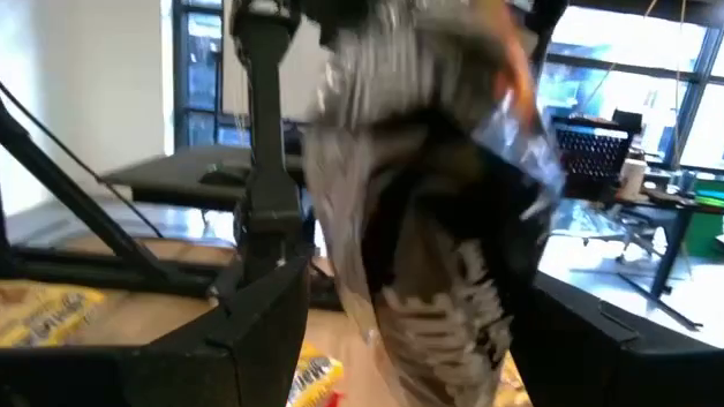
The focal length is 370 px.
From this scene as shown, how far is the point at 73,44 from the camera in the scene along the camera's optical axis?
3.00 m

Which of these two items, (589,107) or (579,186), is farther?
(589,107)

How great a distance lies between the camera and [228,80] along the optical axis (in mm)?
3005

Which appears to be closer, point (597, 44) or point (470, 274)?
point (470, 274)

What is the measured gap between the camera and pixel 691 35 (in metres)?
3.26

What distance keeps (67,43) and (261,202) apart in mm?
3575

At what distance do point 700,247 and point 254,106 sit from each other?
15.425 feet

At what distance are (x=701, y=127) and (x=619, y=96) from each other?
87.8cm

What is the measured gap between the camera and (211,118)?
10.944 ft

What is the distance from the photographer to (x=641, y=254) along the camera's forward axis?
336.4 cm

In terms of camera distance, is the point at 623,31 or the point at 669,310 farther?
the point at 623,31

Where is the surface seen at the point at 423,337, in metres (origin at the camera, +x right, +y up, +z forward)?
(0.014, -0.030, 0.083)

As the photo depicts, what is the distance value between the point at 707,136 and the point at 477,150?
4.72m

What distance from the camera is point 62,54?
300.9cm

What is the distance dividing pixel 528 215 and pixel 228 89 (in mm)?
3288

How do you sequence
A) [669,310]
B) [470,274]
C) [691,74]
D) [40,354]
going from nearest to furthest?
[40,354] < [470,274] < [669,310] < [691,74]

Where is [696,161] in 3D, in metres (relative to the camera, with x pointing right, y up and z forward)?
(3.221, 0.399, 3.506)

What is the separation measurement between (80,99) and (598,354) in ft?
12.98

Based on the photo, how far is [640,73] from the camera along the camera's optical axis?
329.1 cm

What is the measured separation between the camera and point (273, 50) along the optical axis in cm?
51.6

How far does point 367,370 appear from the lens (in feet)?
1.38

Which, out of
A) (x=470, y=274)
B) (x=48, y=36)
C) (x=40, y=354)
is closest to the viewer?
(x=40, y=354)

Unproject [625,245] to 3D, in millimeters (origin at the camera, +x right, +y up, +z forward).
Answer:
(2471, -390, 3433)
